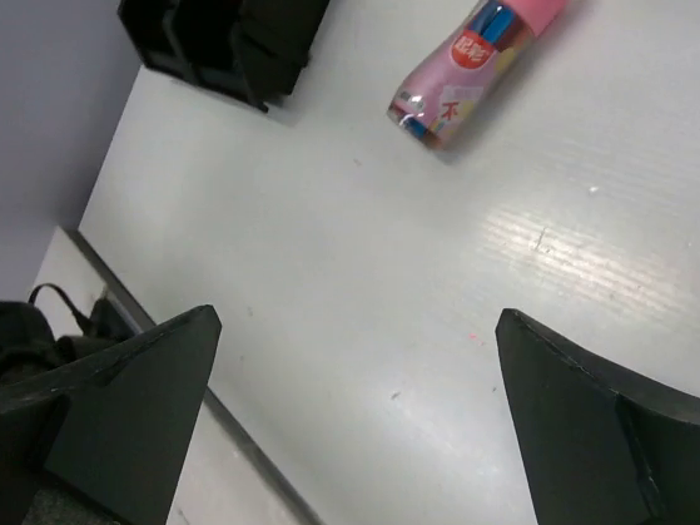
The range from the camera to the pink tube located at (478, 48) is 29 centimetres.
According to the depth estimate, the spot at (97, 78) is 67 centimetres from the camera.
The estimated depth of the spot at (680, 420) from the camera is 6 centimetres.
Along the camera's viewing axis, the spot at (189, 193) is 53 centimetres out.
